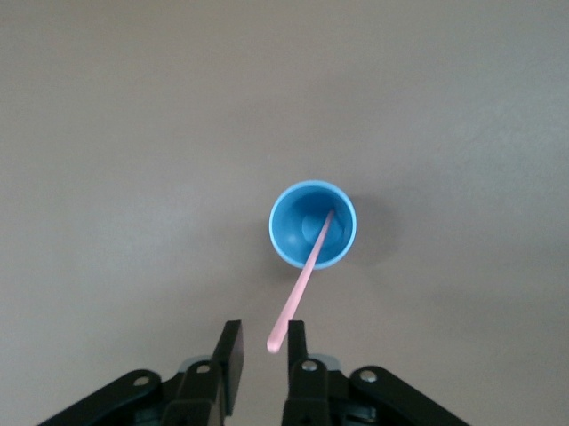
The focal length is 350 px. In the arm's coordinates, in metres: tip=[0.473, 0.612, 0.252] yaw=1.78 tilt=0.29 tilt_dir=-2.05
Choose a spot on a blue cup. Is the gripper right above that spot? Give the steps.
Blue cup: at (300, 209)
Where the gripper would land: (274, 329)
Offset right in the picture ~ -0.017 m, ignoring height (the point only appears right of the landing spot because of the viewpoint)
Offset up in the picture ~ 0.079 m
Picture right, in the arm's axes = (cos(yaw), sin(yaw)) = (cos(1.78), sin(1.78)) = (-0.208, 0.978)
Picture up, in the arm's axes = (-sin(yaw), cos(yaw)) = (-0.978, -0.208)
Move = offset right * picture right + offset up * picture up = -0.017 * (-0.208, 0.978) + 0.079 * (-0.978, -0.208) = (-0.074, -0.033) m
New position = tip + move = (0.473, 0.612) + (-0.074, -0.033) = (0.399, 0.579) m
Length of the move = sqrt((-0.074)**2 + (-0.033)**2) = 0.081 m
Lined up (within 0.02 m)? 0.081 >= 0.02, so no
